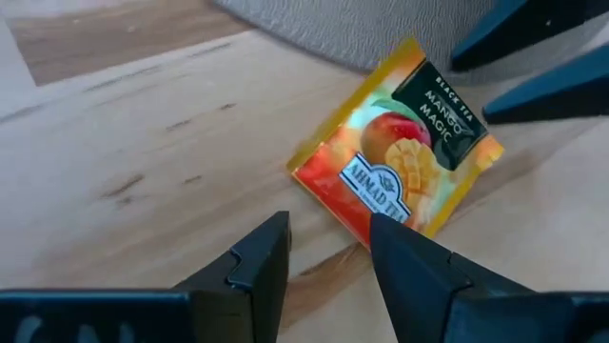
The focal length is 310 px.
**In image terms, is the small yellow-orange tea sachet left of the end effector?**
No.

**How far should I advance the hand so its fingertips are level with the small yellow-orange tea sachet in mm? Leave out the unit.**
20

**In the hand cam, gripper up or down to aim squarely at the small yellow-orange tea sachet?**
up

